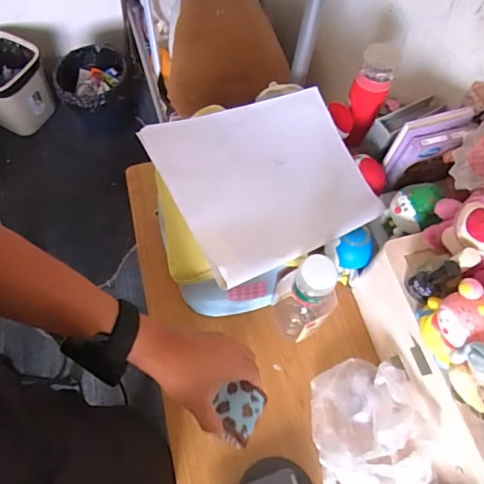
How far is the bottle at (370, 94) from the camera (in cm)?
69.6
